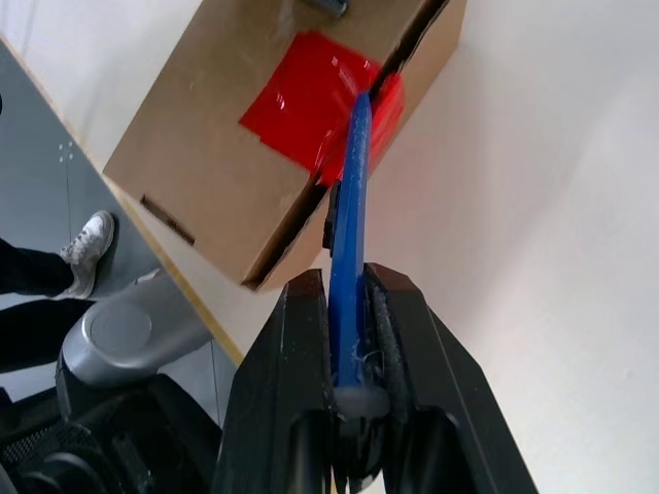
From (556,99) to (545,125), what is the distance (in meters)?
0.012

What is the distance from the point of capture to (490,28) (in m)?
0.186

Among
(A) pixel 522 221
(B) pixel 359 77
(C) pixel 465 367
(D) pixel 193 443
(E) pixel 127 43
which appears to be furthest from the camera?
(D) pixel 193 443

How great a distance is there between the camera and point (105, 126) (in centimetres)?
26.1

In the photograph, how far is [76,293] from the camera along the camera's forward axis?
1.102 metres

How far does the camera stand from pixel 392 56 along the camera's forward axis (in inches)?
5.52

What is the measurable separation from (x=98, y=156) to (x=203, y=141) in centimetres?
14.2

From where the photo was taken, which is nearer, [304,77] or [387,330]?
[387,330]

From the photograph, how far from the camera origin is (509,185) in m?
0.179

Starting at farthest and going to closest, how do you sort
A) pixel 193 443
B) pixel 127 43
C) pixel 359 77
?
pixel 193 443 → pixel 127 43 → pixel 359 77

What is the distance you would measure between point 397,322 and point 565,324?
5.23 inches

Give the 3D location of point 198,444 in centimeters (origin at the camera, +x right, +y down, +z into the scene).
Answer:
(-10.8, 16.8, 34.4)

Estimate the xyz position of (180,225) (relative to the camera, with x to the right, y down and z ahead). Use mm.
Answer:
(-57, -8, 160)

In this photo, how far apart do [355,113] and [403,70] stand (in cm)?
2.6

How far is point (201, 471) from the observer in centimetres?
32.6

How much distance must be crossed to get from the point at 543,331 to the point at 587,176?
68mm

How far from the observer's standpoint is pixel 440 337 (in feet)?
0.224

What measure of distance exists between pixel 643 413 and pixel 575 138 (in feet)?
0.373

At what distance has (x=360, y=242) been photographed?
89 millimetres

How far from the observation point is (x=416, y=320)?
7.0 centimetres

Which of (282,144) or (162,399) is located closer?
(282,144)

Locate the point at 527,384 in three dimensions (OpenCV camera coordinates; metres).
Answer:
(0.086, 0.058, 0.171)

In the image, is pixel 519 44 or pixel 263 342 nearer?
pixel 263 342
